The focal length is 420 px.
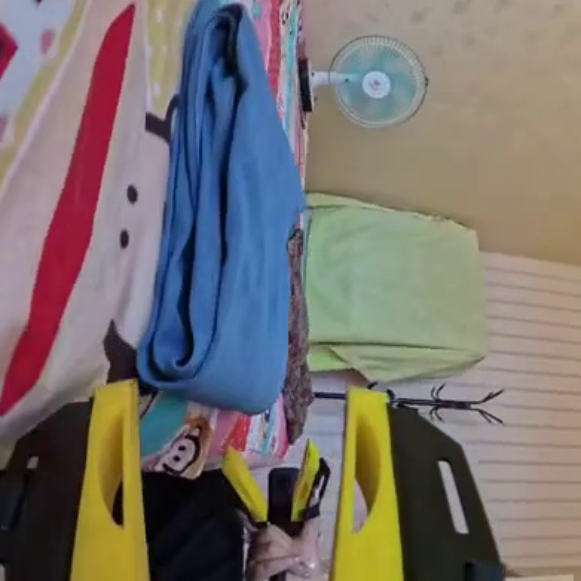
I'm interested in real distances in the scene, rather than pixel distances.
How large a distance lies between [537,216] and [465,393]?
1122 millimetres

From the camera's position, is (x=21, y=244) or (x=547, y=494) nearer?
(x=21, y=244)

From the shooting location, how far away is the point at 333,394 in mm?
2251

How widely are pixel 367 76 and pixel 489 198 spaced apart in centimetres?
118.2

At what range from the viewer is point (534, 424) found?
7.346ft

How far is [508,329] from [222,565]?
2485 mm

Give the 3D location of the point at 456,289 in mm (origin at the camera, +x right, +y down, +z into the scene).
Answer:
(925, -37, 2272)

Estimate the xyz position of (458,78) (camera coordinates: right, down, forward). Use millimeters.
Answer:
(683, -892, 1581)

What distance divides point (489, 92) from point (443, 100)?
200 mm

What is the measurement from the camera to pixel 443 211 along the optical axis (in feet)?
7.784

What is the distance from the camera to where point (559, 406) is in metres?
2.279

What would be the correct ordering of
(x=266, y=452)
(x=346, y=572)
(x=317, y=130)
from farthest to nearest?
1. (x=317, y=130)
2. (x=266, y=452)
3. (x=346, y=572)

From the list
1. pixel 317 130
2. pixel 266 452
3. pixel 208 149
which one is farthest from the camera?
pixel 317 130

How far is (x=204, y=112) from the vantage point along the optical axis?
21.9 centimetres

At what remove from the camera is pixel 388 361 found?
2198 millimetres

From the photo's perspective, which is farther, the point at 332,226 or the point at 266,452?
the point at 332,226

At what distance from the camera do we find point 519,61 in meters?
1.447

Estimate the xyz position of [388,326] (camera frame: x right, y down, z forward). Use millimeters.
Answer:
(510, 172, 2154)

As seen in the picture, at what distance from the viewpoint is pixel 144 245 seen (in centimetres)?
17.6

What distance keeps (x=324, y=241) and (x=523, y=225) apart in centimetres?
122.4

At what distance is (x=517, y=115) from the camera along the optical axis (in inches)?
66.42

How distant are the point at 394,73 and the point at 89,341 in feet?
4.967

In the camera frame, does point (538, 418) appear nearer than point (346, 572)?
No
